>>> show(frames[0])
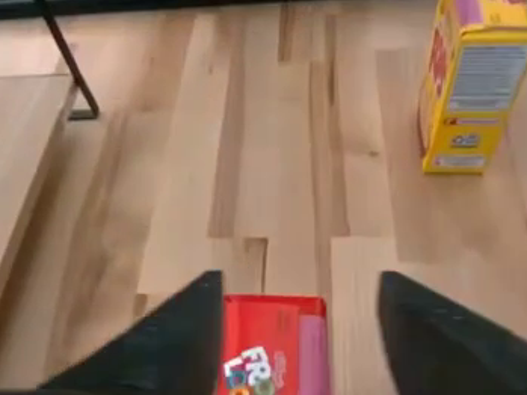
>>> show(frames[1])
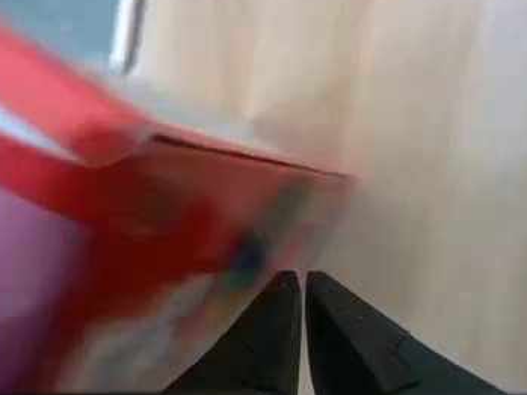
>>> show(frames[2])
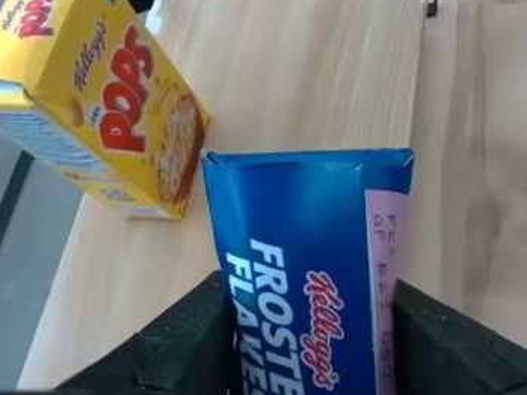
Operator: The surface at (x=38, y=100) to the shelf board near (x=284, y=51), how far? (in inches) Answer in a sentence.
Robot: The segment joining the surface at (x=38, y=100) and the shelf board near (x=284, y=51) has a length of 6.6 inches.
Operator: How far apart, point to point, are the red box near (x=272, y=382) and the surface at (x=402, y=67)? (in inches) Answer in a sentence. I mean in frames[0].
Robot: The red box near (x=272, y=382) and the surface at (x=402, y=67) sit about 13.4 inches from each other.
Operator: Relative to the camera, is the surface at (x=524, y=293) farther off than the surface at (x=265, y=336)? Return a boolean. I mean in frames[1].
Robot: true
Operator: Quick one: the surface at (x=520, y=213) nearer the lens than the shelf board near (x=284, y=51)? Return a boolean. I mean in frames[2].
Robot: true
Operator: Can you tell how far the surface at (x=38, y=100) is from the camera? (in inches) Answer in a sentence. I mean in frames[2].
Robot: The z-distance from the camera to the surface at (x=38, y=100) is 7.0 inches.
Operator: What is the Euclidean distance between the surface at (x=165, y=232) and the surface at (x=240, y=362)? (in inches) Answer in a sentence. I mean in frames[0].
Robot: The estimated distance from the surface at (x=240, y=362) to the surface at (x=165, y=232) is 7.8 inches.
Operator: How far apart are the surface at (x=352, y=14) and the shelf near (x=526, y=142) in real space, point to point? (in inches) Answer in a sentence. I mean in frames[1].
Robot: Between the surface at (x=352, y=14) and the shelf near (x=526, y=142), the distance is 2.5 inches.
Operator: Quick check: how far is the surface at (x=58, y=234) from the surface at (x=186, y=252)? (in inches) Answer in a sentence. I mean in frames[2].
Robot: The 3D distance between the surface at (x=58, y=234) and the surface at (x=186, y=252) comes to 51.5 inches.
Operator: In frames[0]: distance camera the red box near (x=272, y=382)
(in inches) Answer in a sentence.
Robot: From where the picture was taken, the red box near (x=272, y=382) is about 6.5 inches away.
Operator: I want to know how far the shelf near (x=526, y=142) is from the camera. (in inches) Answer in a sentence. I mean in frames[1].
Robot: The photo places the shelf near (x=526, y=142) at a depth of 5.4 inches.
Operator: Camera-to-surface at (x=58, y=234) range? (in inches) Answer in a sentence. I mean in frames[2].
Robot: The z-distance from the camera to the surface at (x=58, y=234) is 56.8 inches.
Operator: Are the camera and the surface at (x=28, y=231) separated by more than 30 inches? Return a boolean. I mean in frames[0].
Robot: false
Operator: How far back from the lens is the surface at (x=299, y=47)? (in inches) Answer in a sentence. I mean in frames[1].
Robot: The distance from the camera to the surface at (x=299, y=47) is 6.1 inches.
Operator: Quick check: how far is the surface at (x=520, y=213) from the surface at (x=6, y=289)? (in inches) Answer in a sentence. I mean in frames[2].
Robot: A straight line from the surface at (x=520, y=213) to the surface at (x=6, y=289) would be 58.4 inches long.
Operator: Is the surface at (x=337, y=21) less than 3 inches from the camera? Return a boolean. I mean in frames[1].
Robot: false
